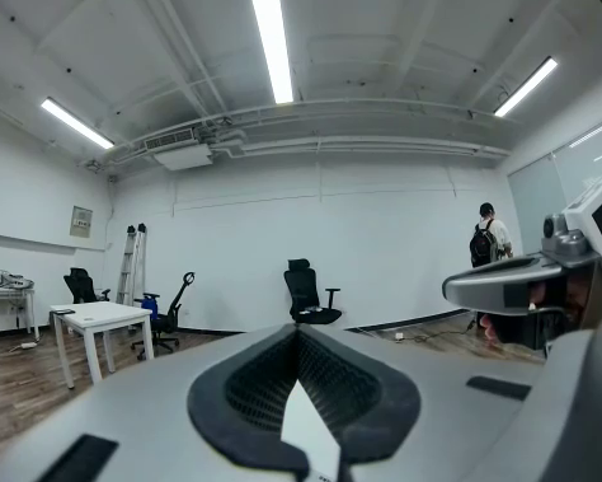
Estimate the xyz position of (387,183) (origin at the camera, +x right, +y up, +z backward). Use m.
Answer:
(1.467, 0.954, -2.994)

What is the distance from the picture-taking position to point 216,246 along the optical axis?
291.1 cm

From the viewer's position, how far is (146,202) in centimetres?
305.1

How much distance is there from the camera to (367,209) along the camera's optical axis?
2.939m

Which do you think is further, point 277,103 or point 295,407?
point 277,103

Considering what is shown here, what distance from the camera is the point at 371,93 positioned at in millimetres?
2569

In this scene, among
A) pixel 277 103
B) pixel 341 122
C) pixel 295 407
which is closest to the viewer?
pixel 295 407

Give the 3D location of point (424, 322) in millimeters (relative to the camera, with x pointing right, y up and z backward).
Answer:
(1997, -1321, -2683)

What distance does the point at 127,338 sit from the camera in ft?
6.896

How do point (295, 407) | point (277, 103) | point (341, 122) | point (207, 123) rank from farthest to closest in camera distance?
point (341, 122), point (207, 123), point (277, 103), point (295, 407)

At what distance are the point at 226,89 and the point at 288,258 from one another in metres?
2.669

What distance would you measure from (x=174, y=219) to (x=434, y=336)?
174.41 inches

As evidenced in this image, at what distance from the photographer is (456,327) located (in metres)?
2.257

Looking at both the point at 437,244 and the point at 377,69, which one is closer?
the point at 377,69

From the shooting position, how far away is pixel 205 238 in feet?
9.624

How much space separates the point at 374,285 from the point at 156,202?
4.074 m

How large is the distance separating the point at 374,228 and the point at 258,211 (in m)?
1.842

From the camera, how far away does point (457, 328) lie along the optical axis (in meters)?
2.206

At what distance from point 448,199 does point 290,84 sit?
10.486ft

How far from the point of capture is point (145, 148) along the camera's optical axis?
2459 mm

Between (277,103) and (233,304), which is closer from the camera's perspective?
(277,103)

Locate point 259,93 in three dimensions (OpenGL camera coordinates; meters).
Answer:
(-0.599, 2.183, -2.361)

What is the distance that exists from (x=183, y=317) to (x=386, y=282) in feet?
10.838
